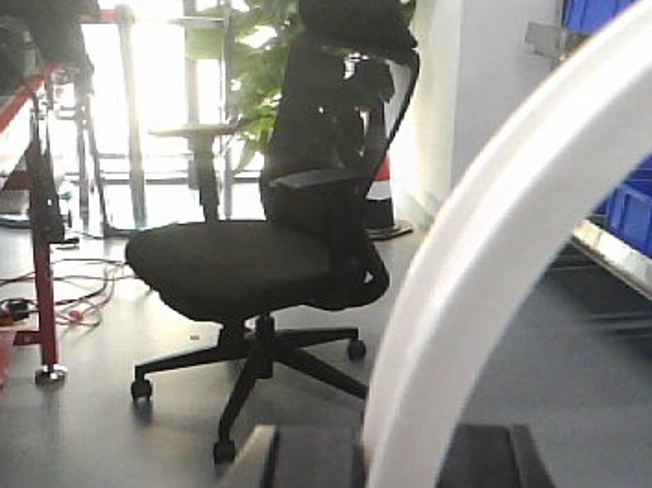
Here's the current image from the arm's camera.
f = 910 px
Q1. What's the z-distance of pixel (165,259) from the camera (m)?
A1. About 2.20 m

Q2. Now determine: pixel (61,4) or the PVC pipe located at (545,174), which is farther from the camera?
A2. Pixel (61,4)

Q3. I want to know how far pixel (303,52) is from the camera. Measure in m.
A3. About 2.43 m

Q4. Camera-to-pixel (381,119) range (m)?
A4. About 2.20 m

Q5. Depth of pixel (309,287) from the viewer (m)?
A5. About 2.12 m

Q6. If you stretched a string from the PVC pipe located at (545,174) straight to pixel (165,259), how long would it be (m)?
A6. About 2.15 m

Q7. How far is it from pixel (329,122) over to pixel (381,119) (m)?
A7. About 0.18 m

